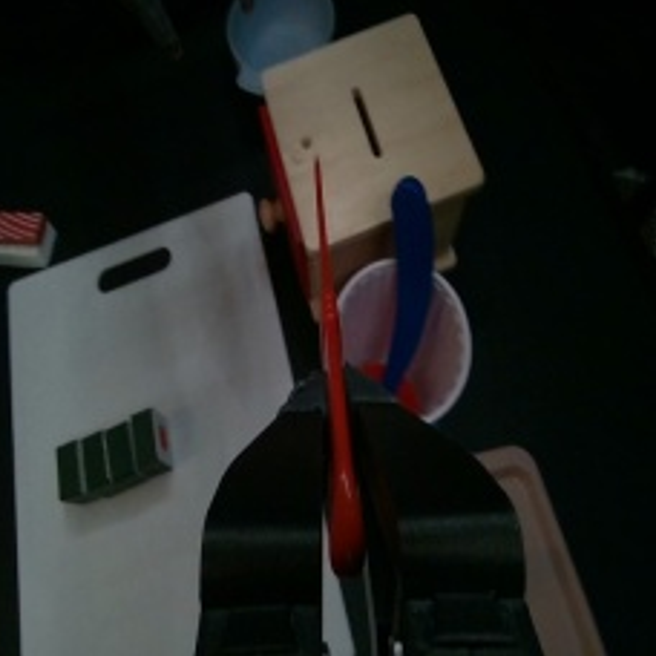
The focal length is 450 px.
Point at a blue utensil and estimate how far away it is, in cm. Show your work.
Pixel: (412, 243)
Edge pixels: (397, 284), (431, 286)
Apparent size = √((431 − 397)² + (286 − 284)²) = 34 px
True size ≈ 2.4 cm
Distance = focal length × true size ÷ apparent size = 450 × 2.4 ÷ 34 = 31.8 cm
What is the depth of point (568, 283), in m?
0.455
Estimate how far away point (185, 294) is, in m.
0.473
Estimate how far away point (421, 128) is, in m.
0.372
